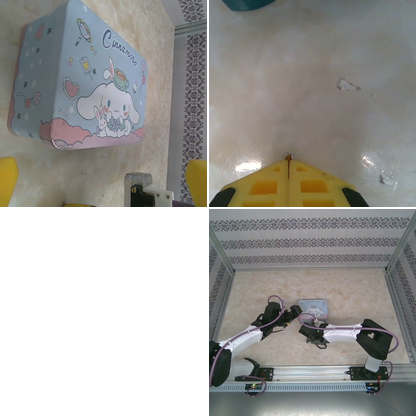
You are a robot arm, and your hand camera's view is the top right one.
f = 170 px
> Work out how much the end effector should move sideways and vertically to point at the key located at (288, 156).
Left by 0.1 cm and up by 0.6 cm.
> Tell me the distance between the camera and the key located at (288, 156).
9.4 cm.
